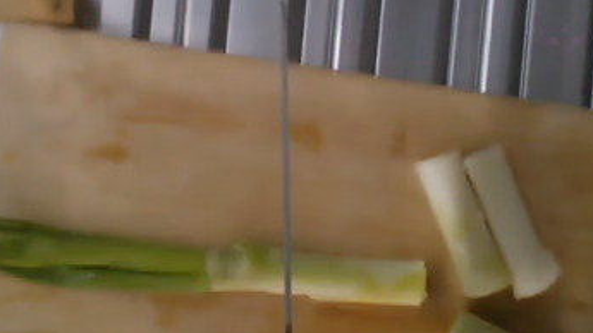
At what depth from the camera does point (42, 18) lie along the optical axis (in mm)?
390

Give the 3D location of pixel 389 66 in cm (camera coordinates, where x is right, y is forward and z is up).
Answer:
(4.9, 40.8, 5.3)

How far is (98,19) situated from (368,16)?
141 millimetres

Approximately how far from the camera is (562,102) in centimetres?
41.0

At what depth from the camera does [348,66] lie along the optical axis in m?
0.408

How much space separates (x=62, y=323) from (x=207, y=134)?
0.117 m

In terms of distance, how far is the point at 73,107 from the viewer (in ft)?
1.272

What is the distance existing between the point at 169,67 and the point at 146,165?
5.0cm

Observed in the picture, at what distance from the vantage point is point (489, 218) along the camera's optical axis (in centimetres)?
38.3

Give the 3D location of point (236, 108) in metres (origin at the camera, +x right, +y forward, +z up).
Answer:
(-0.030, 0.391, 0.029)

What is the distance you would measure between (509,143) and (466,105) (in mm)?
29

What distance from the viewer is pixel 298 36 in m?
0.408

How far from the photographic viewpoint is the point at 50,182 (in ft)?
1.267

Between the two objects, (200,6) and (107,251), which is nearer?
(107,251)

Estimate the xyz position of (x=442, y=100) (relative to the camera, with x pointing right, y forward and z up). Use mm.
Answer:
(75, 395, 34)

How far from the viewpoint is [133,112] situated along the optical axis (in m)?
0.389

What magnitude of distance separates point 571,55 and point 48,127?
27.3 centimetres

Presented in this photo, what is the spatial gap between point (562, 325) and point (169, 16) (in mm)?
257

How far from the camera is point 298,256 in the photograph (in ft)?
1.266
